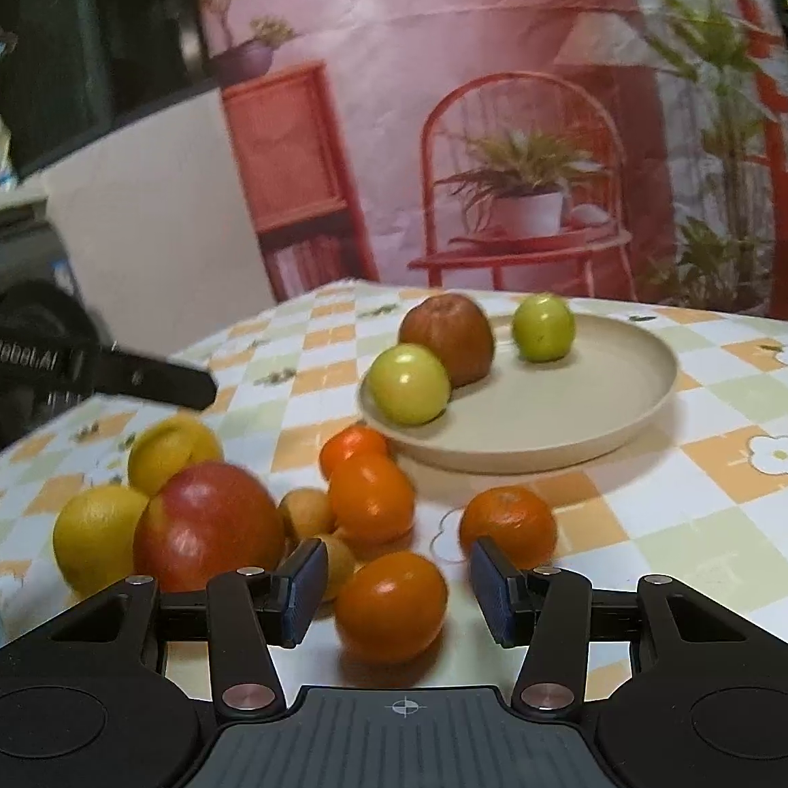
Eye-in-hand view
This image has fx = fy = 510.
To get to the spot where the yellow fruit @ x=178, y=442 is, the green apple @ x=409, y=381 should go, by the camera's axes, 0.12 m left, 0.03 m down and 0.03 m back.
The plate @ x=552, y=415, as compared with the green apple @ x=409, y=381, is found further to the right in the image.
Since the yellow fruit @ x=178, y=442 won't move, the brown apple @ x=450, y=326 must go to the left in the image to meet it.
